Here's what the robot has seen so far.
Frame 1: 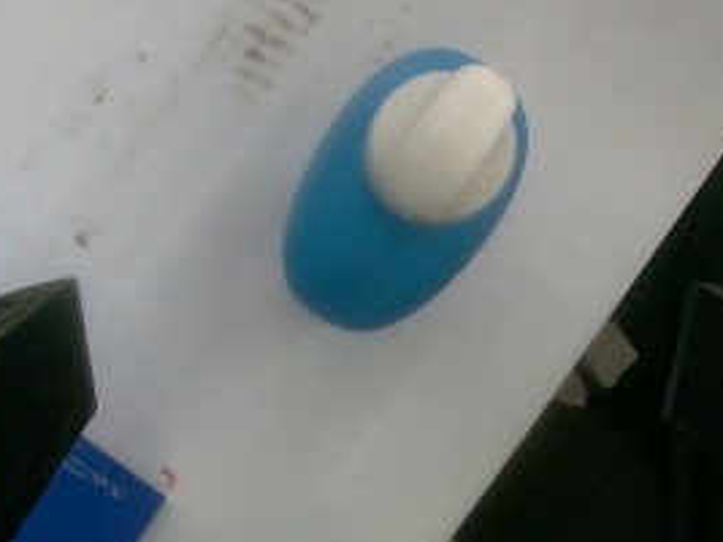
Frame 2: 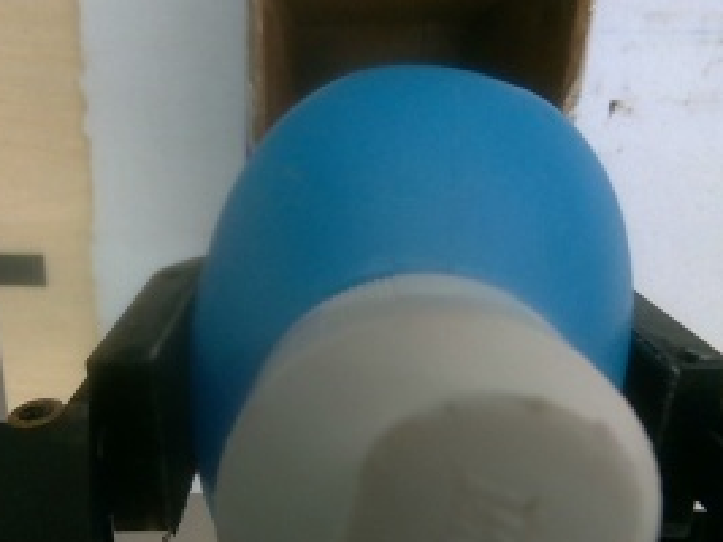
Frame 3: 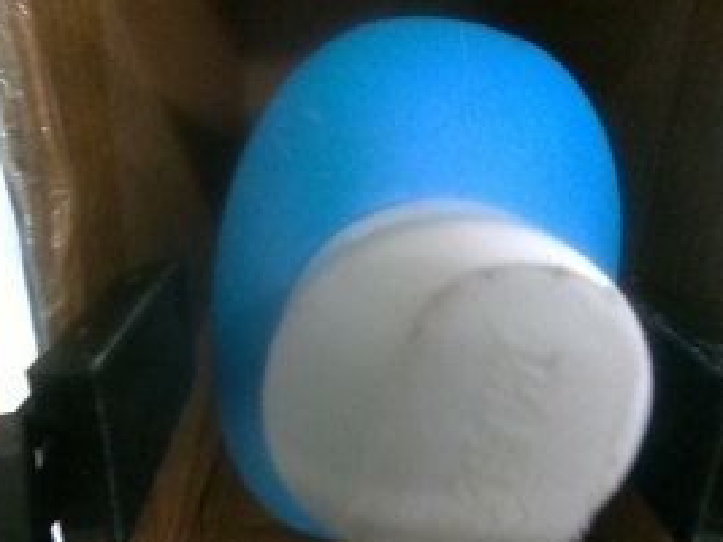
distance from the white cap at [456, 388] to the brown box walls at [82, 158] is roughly 60mm
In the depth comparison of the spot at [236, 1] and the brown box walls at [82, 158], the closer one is the brown box walls at [82, 158].
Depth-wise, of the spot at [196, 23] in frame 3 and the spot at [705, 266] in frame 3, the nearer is the spot at [705, 266] in frame 3.
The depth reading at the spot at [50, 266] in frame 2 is 373mm.
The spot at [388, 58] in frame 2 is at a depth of 333mm.
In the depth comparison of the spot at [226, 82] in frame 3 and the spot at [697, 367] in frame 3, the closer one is the spot at [697, 367] in frame 3.
